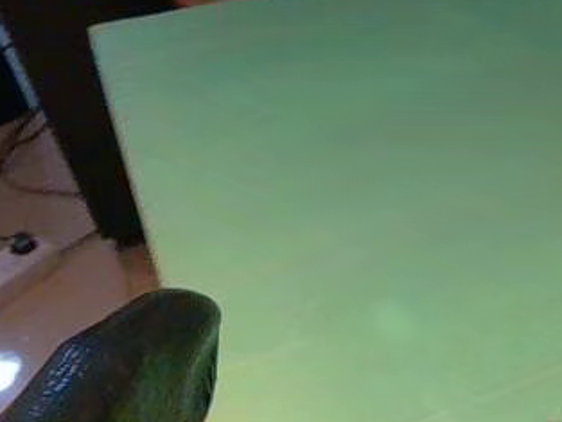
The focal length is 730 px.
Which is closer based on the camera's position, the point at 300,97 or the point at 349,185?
the point at 349,185

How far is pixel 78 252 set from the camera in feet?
3.841

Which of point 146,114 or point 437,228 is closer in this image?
point 437,228

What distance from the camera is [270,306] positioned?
0.356 metres

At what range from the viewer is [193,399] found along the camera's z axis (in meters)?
0.093

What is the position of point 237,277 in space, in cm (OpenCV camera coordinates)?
(-2.1, 3.4, 37.4)

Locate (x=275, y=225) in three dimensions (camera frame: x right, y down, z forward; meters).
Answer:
(-0.002, 0.009, 0.402)

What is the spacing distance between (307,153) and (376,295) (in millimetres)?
126

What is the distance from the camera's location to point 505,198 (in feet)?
1.306

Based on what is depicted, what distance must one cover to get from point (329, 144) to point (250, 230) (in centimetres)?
8.8

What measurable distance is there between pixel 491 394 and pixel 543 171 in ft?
0.538

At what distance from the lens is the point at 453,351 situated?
321 millimetres

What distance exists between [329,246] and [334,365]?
0.257 feet

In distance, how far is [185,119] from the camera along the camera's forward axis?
49.1 centimetres

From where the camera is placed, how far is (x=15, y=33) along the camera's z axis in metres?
0.939

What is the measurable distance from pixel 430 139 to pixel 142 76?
0.701ft

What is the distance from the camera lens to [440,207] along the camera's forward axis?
39.9 centimetres

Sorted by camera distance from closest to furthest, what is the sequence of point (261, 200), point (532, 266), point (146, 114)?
point (532, 266)
point (261, 200)
point (146, 114)

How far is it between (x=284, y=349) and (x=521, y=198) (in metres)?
0.163

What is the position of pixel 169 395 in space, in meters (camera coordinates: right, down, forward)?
(-0.012, 0.021, 0.084)

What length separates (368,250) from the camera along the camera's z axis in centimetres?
37.9

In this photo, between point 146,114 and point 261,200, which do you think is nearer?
point 261,200

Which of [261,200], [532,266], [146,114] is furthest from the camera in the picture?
[146,114]
